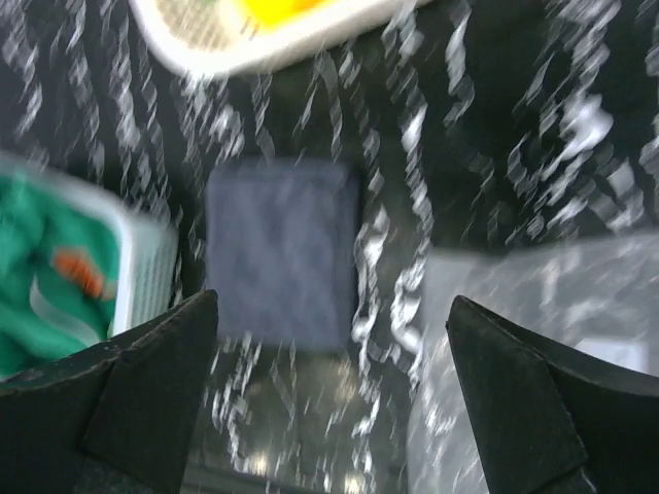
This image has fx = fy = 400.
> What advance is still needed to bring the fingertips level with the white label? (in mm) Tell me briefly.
54 mm.
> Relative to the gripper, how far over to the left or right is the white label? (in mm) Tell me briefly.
225 mm to the right.
